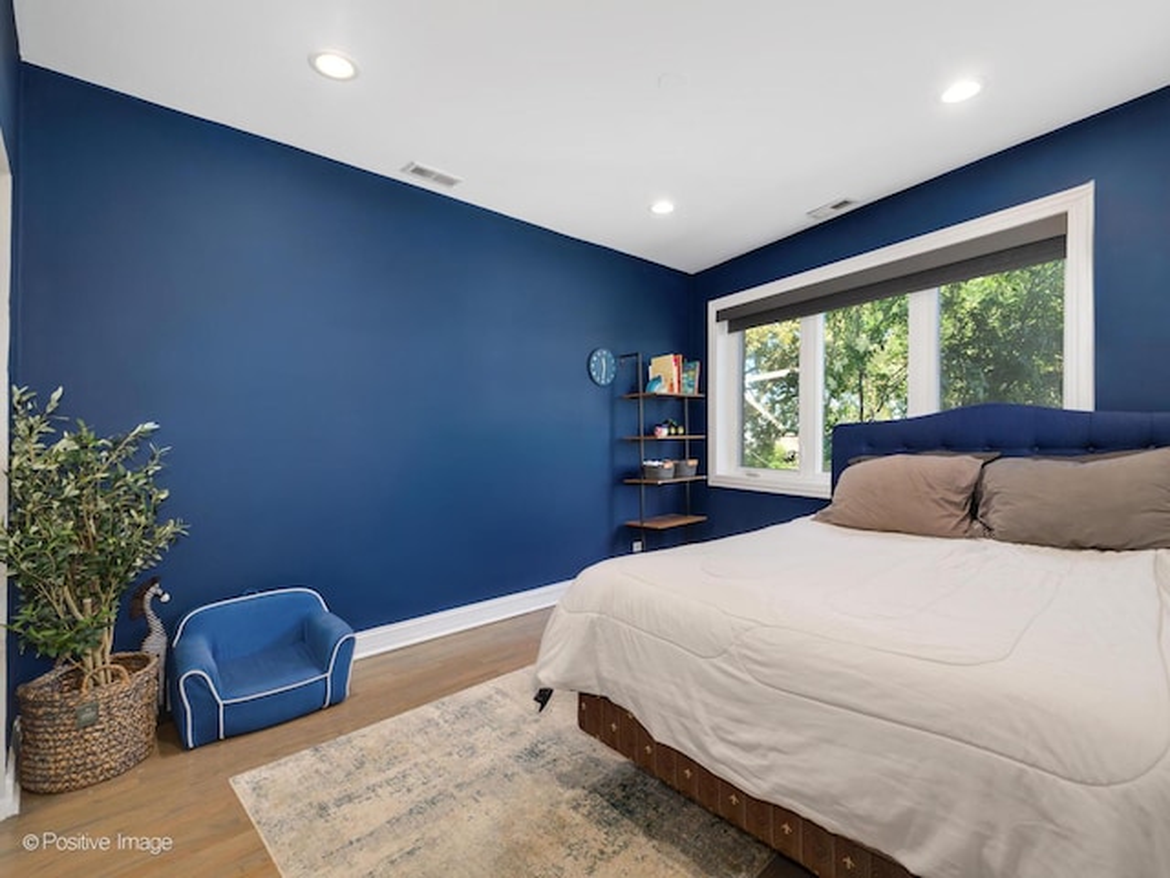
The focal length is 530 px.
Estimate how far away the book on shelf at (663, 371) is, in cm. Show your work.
Endpoints: (667, 353), (667, 394)
Actual size ≈ 31.3 cm
Size in the image = 394 - 353 = 41 px
Depth = focal length · actual size / size in the image = 530 · 31.3 / 41 = 404.6 cm
